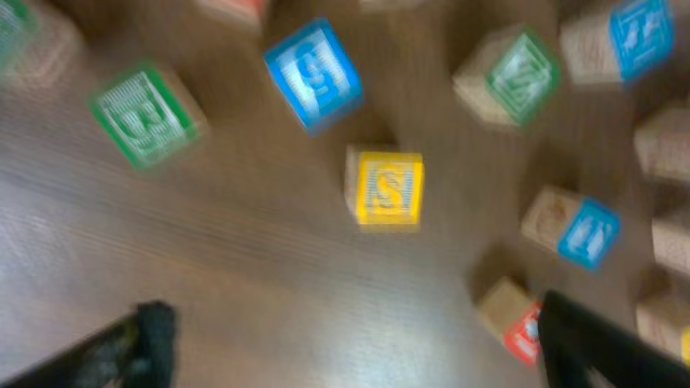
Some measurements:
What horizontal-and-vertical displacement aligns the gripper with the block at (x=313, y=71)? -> 1.3 centimeters left and 5.4 centimeters up
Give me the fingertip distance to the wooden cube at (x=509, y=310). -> about 15.2 centimeters
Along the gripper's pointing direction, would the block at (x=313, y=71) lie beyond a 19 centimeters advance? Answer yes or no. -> no
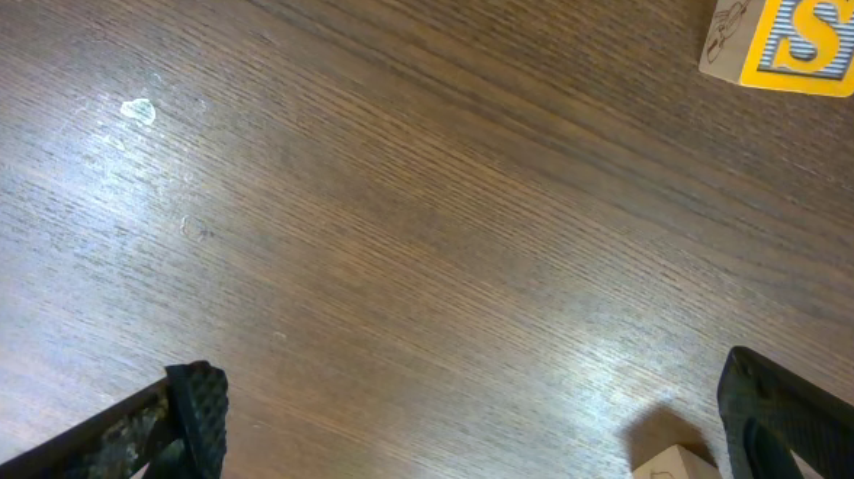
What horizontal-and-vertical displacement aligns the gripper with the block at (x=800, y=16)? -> 8.7 centimeters right and 6.6 centimeters up
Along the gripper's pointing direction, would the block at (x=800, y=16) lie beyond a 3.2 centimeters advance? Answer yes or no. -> yes
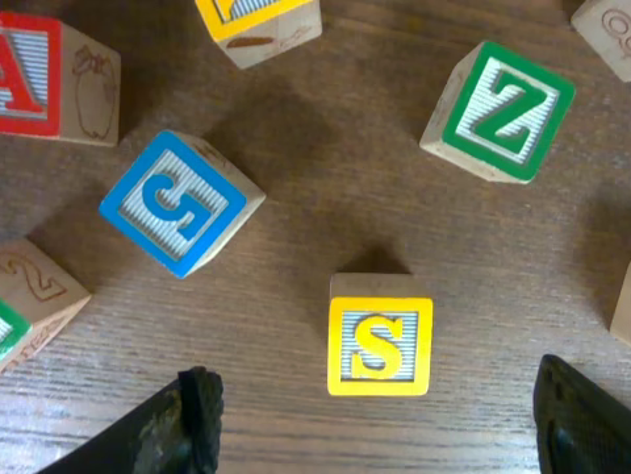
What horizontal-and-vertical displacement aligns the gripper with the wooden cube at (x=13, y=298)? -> 9.8 centimeters left and 0.4 centimeters up
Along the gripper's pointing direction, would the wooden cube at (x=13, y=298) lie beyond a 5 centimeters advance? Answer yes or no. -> no
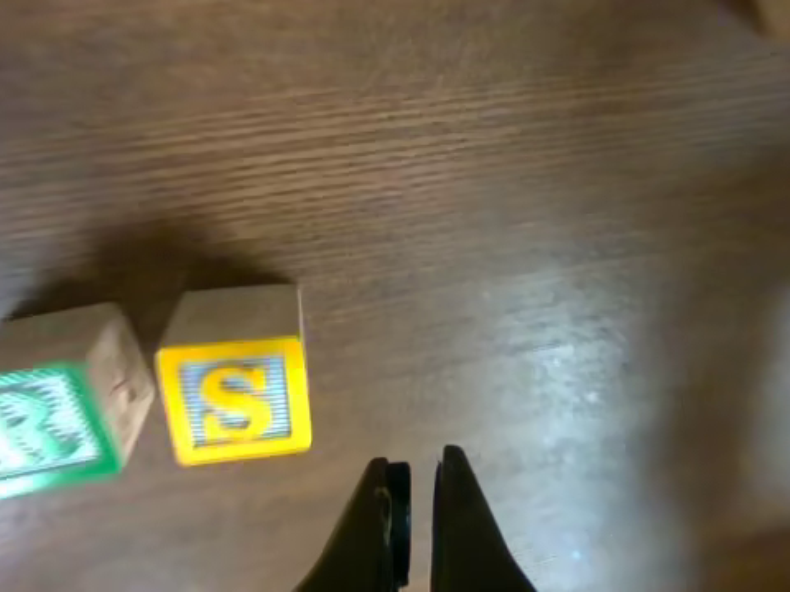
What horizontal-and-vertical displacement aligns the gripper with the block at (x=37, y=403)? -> 7.6 centimeters left and 0.3 centimeters up
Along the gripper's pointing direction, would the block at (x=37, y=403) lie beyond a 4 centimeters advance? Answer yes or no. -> no
